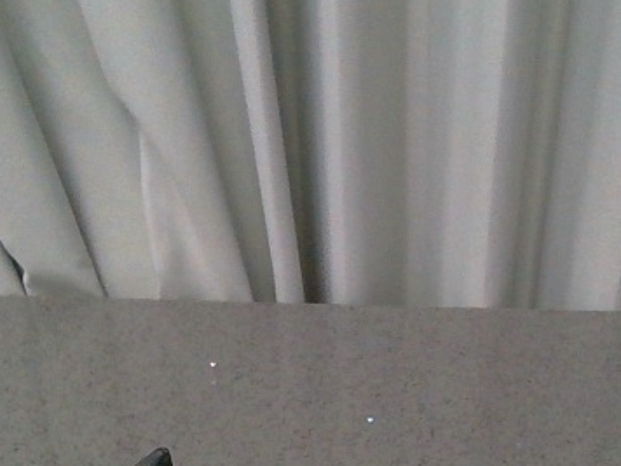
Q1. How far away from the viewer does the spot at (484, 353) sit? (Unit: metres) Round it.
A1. Approx. 0.61 metres

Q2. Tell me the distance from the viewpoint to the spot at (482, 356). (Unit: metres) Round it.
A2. Approx. 0.61 metres

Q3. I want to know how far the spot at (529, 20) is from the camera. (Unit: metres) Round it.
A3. Approx. 0.58 metres

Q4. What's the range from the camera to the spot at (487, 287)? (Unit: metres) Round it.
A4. Approx. 0.68 metres

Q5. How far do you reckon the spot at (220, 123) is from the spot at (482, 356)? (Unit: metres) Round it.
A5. Approx. 0.32 metres

